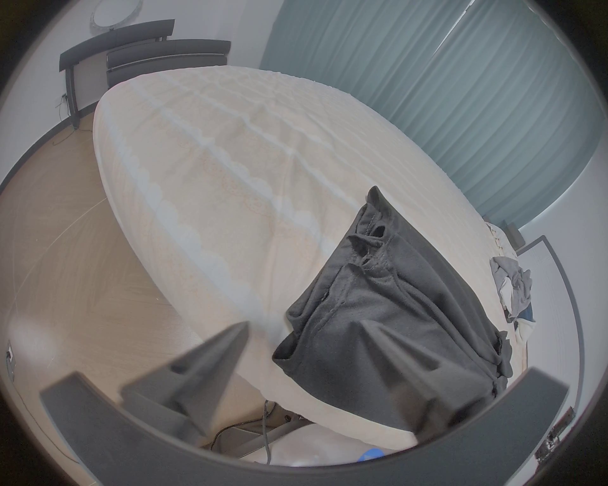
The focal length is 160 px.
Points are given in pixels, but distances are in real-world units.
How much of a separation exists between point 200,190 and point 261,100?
0.27 m

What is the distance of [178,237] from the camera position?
9.6 cm

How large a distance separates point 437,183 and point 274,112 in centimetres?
61.9

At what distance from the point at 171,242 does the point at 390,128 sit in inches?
40.63

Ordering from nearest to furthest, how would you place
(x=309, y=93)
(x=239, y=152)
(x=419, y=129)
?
(x=239, y=152)
(x=309, y=93)
(x=419, y=129)

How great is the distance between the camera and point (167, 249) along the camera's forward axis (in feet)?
0.31

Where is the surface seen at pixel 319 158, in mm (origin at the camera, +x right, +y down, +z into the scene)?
(23, -112, 204)

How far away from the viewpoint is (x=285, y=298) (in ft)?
0.34

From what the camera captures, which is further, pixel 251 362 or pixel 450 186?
pixel 450 186

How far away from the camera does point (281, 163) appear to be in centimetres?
16.9

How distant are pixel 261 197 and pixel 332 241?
0.233 ft

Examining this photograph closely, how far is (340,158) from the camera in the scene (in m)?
0.23

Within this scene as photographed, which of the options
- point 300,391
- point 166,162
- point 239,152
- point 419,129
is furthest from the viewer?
point 419,129

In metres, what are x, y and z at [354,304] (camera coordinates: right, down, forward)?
(0.037, 0.044, 0.111)

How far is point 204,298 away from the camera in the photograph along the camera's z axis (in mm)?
91

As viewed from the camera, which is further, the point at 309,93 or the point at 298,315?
the point at 309,93

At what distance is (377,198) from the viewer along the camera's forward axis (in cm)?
17.6

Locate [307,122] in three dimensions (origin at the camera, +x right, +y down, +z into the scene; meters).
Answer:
(0.008, -0.216, 0.256)

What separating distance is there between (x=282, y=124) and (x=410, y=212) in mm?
247

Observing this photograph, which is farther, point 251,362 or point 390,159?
point 390,159

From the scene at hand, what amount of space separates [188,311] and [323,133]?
31.1 centimetres

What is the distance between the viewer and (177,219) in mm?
100

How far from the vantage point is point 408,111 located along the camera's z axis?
1.00 m
